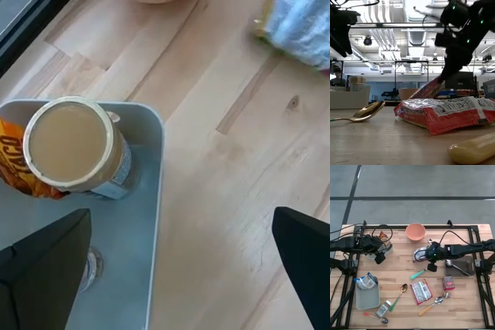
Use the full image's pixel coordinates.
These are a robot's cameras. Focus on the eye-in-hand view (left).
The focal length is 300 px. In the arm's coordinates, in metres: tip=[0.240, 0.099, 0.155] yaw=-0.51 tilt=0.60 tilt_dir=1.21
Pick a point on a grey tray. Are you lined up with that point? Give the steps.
Grey tray: pixel (148, 198)
Where the gripper would land if lowered straight down: (185, 232)
Gap right in the image ≈ -0.034 m
Gap up in the image ≈ 0.032 m
Image right, in the arm's axes = (cos(yaw), sin(yaw)) = (cos(-0.51), sin(-0.51)) = (0.873, -0.488)
Image up, in the arm's axes = (-sin(yaw), cos(yaw)) = (0.488, 0.873)
Move = gap right × image right + gap up × image up = -0.034 × (0.873, -0.488) + 0.032 × (0.488, 0.873) = (-0.014, 0.045) m
Goal = tip + move = (0.240, 0.099) + (-0.014, 0.045) = (0.226, 0.144) m
Distance to move = √((-0.014)² + 0.045²) = 0.047 m
Lined up (within 0.02 m)? 0.047 ≥ 0.02, so no
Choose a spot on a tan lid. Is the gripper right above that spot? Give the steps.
Tan lid: pixel (70, 145)
Where the gripper would land if lowered straight down: (185, 232)
Gap right in the image ≈ -0.068 m
Gap up in the image ≈ 0.050 m
Image right, in the arm's axes = (cos(yaw), sin(yaw)) = (cos(-0.51), sin(-0.51)) = (0.873, -0.488)
Image up, in the arm's axes = (-sin(yaw), cos(yaw)) = (0.488, 0.873)
Move = gap right × image right + gap up × image up = -0.068 × (0.873, -0.488) + 0.050 × (0.488, 0.873) = (-0.035, 0.077) m
Goal = tip + move = (0.240, 0.099) + (-0.035, 0.077) = (0.205, 0.176) m
Distance to move = √((-0.035)² + 0.077²) = 0.085 m
Lined up (within 0.02 m)? 0.085 ≥ 0.02, so no
